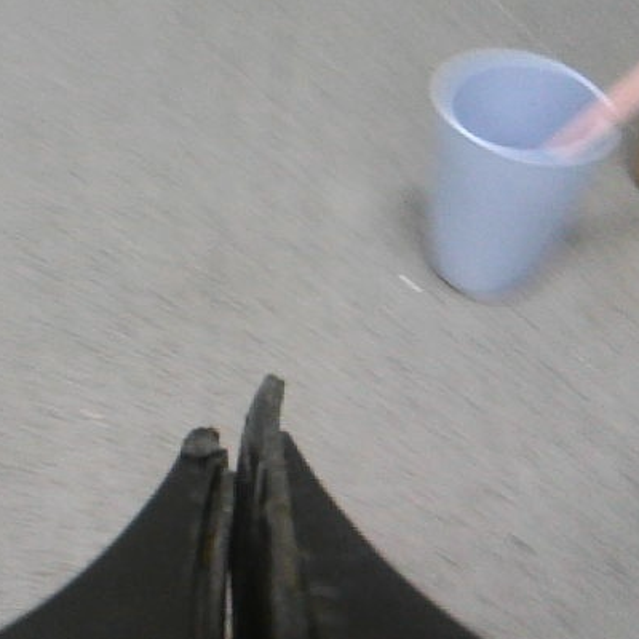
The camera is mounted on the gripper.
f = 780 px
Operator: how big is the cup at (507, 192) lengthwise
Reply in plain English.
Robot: I'd put the cup at (507, 192) at 11.4 cm.
